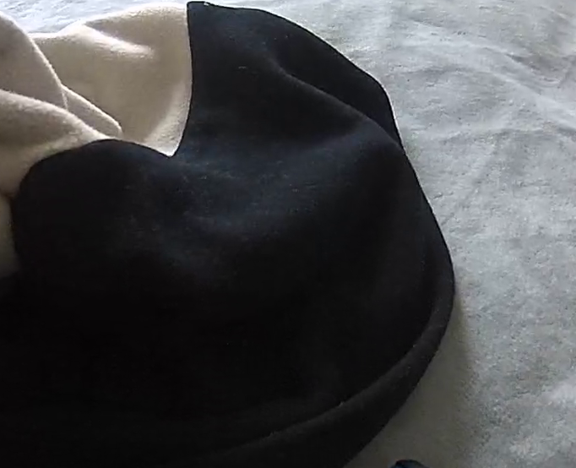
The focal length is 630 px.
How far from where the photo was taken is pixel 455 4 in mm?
324

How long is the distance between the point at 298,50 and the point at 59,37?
89mm

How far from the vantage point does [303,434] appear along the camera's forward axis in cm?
13.0

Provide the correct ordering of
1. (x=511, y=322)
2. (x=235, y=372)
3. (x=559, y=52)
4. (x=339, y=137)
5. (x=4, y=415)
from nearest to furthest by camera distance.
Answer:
(x=4, y=415), (x=235, y=372), (x=511, y=322), (x=339, y=137), (x=559, y=52)

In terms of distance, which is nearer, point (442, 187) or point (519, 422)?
point (519, 422)

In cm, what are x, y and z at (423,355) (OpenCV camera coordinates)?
(3.4, 2.9, 15.3)

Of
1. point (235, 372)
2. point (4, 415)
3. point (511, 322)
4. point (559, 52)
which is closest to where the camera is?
point (4, 415)

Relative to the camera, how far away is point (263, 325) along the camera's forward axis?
14.7 cm

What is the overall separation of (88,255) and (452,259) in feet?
0.372

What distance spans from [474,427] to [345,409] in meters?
0.039

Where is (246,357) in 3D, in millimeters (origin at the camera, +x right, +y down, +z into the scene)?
(-9, 28, 142)

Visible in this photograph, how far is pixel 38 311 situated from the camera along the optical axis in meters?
0.126

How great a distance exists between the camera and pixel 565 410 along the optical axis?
0.508ft

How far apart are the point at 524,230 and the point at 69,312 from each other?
14.9 centimetres

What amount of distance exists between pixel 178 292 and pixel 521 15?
0.924 ft

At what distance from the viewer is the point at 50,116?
12.7cm

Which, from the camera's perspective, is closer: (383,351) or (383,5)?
(383,351)

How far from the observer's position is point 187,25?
0.733 ft

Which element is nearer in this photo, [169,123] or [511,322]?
[511,322]

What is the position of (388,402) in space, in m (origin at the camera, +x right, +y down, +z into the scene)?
(0.025, 0.039, 0.144)

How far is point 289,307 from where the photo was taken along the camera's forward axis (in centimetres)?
15.2

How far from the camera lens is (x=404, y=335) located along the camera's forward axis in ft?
0.513

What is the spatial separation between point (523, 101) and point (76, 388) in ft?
0.725
